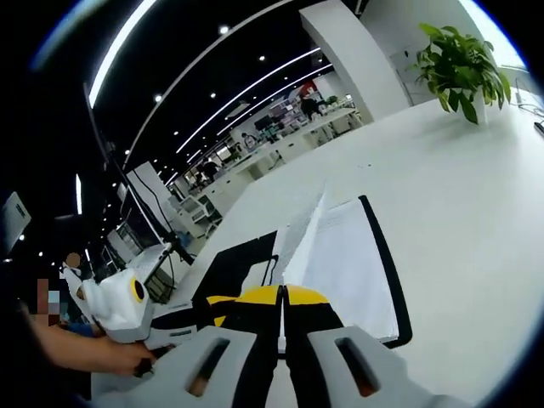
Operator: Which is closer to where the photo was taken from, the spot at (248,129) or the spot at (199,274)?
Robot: spot at (199,274)
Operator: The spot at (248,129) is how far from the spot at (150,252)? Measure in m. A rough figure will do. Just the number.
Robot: 6.0
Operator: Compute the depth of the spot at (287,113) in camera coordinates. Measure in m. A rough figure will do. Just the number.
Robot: 4.7
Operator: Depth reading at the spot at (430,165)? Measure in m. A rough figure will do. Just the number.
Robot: 0.3
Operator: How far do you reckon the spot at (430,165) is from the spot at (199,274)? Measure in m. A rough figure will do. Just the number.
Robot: 0.7
